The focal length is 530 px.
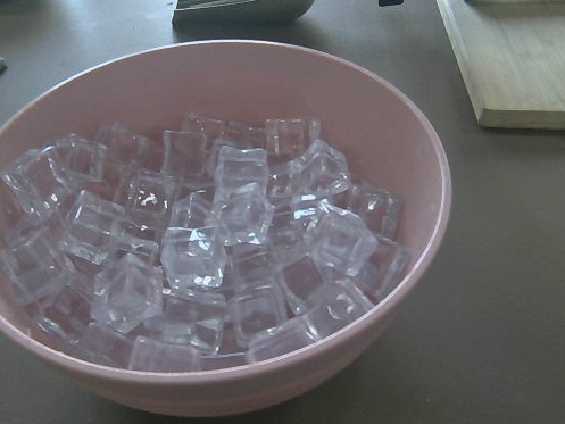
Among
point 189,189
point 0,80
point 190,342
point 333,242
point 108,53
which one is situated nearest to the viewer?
point 190,342

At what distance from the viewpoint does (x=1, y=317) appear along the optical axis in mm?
167

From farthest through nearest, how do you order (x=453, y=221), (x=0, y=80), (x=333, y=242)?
(x=0, y=80) > (x=453, y=221) > (x=333, y=242)

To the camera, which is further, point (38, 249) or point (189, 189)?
point (189, 189)

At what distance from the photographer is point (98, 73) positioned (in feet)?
0.877

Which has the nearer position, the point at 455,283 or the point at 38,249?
the point at 38,249

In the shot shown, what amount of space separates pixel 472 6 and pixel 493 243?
10.21 inches

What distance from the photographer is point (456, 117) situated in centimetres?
38.1

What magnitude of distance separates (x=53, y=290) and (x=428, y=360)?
6.73 inches

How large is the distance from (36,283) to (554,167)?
0.312 metres

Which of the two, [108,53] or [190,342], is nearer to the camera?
[190,342]

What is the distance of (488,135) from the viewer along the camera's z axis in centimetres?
36.9

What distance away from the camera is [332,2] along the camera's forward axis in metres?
0.499

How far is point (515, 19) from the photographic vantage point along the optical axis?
447mm

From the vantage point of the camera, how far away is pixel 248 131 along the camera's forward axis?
0.285m

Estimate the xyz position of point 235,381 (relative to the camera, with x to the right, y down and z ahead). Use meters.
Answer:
(-0.014, 0.049, 0.155)

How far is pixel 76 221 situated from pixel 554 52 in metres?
0.370

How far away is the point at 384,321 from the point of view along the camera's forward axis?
0.575ft

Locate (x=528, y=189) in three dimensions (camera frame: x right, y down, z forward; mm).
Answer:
(151, -14, 335)

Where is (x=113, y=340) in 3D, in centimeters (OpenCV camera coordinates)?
(-6.6, 5.0, 20.3)

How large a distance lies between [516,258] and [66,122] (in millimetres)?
250

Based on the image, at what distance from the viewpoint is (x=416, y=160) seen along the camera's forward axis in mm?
233

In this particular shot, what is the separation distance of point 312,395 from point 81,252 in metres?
0.121
